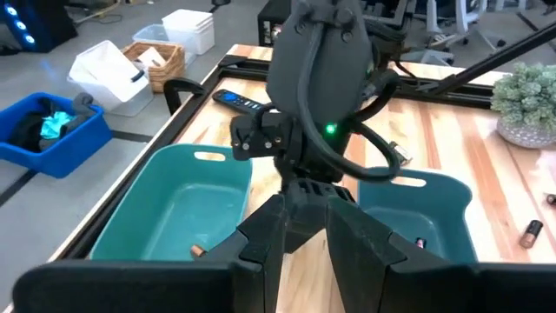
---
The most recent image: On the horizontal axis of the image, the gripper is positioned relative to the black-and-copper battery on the left.
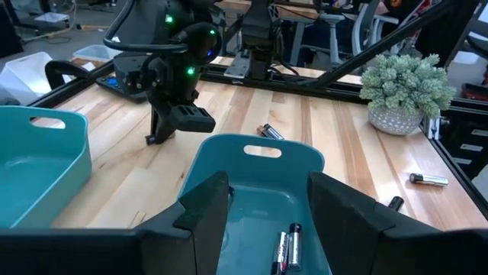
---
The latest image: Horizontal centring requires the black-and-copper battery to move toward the left.
